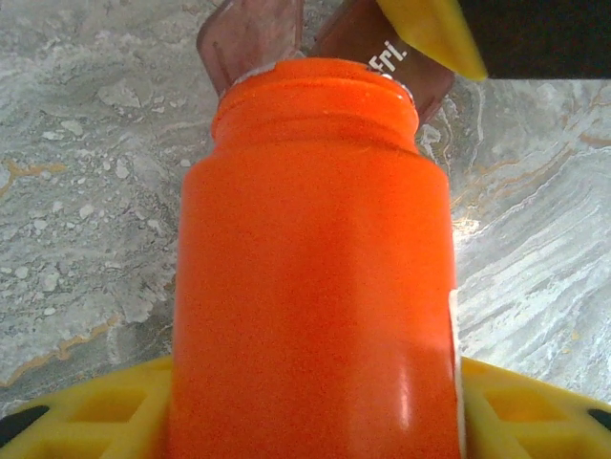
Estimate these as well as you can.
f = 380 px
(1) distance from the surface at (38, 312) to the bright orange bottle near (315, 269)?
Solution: approximately 3.8 in
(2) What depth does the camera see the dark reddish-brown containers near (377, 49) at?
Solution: approximately 4.1 in
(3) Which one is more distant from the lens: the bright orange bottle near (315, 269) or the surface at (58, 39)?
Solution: the surface at (58, 39)
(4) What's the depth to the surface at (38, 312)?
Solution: approximately 4.3 in
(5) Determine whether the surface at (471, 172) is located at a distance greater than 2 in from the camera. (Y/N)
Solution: Y
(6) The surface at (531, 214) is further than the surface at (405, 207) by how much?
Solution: approximately 3.6 in
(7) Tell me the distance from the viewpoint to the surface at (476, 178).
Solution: approximately 5.7 in
